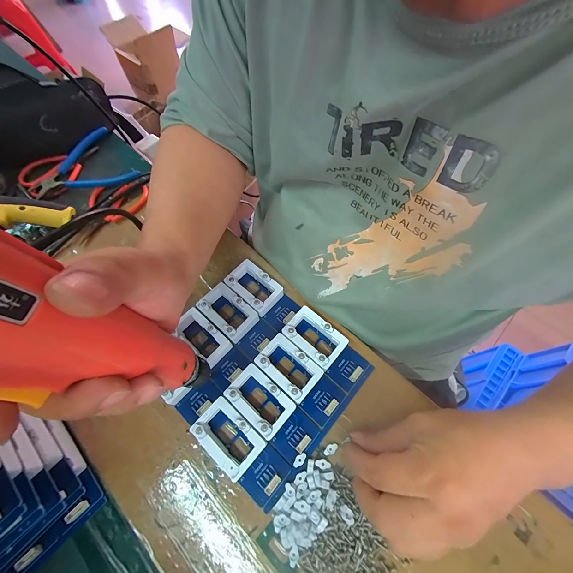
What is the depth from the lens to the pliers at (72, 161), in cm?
41.3
